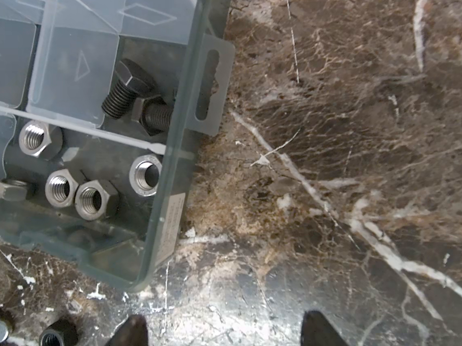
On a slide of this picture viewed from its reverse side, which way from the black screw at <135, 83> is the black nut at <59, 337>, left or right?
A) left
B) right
B
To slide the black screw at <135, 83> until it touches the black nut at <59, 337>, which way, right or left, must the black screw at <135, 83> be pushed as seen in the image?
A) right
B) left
B
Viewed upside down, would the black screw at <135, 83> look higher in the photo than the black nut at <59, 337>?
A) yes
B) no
B
